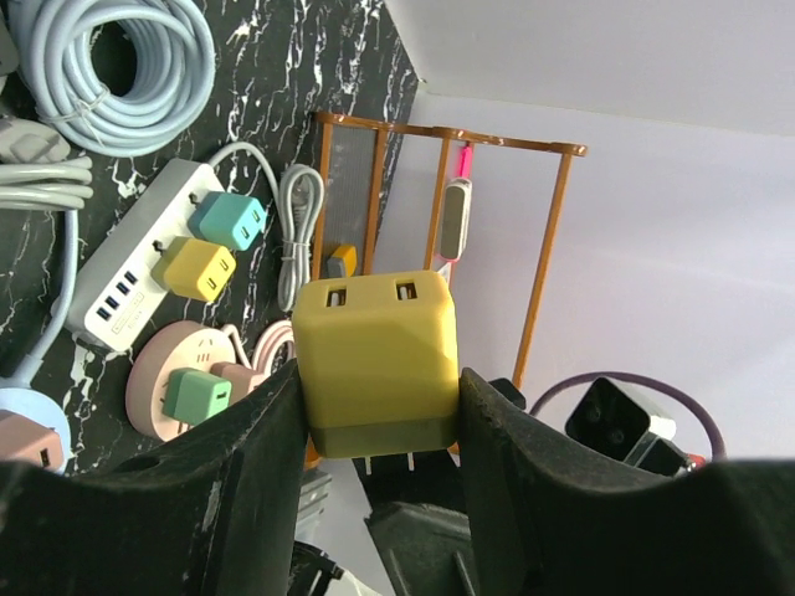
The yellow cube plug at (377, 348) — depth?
I'd estimate 11.8 cm.
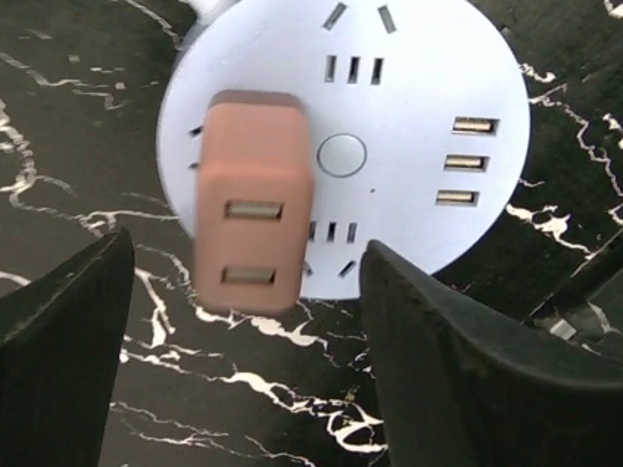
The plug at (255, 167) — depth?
I'd estimate 12.2 cm.
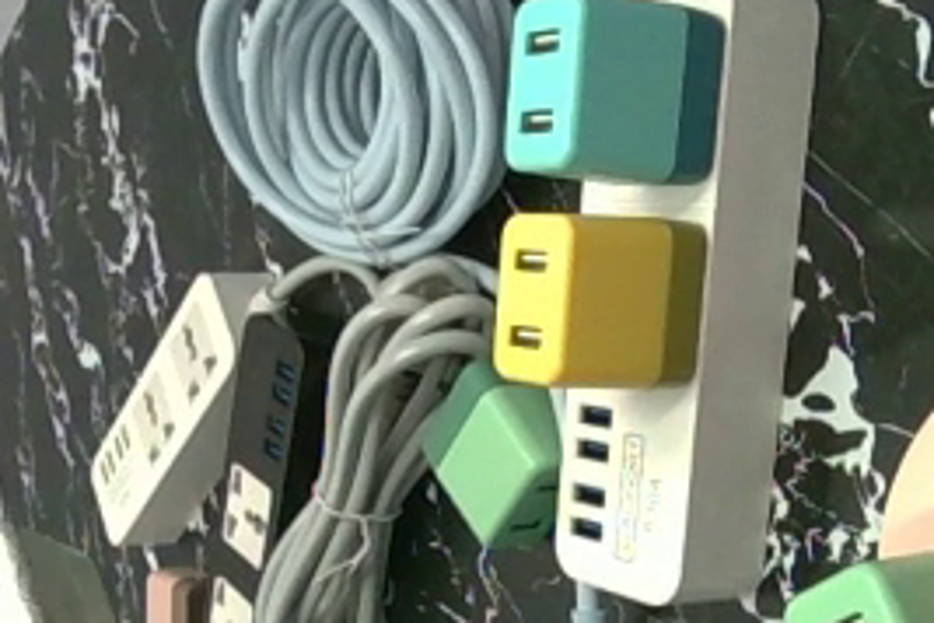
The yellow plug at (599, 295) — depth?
I'd estimate 31.9 cm.
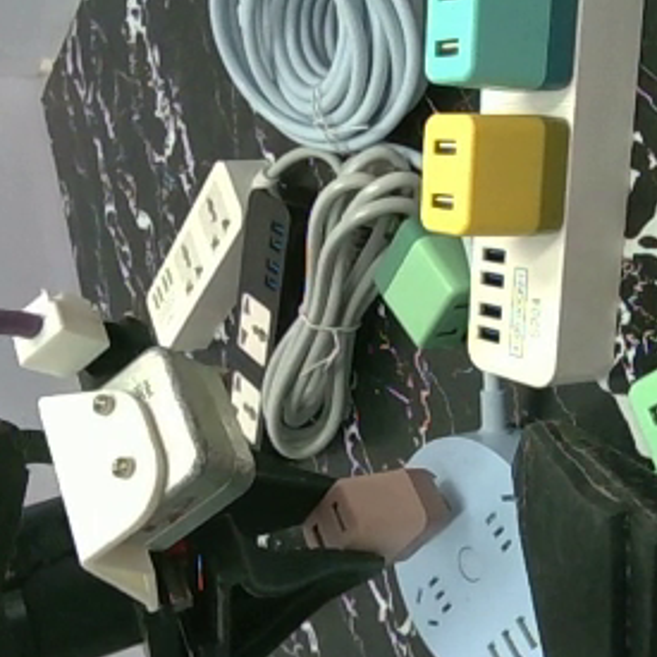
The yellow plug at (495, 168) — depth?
I'd estimate 30.7 cm.
